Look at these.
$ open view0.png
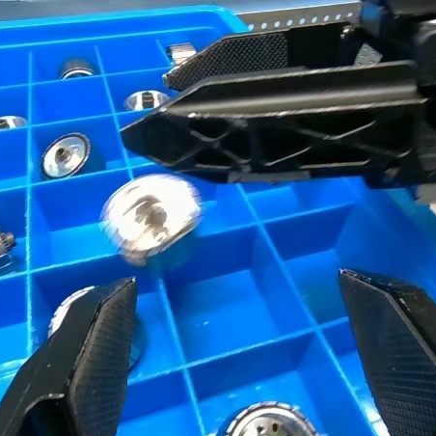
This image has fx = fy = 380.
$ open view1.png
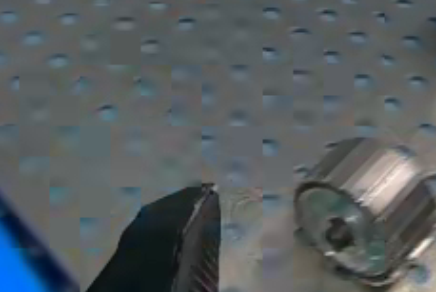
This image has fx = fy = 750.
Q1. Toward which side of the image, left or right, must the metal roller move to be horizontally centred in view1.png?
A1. left

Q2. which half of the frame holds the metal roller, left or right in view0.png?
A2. left

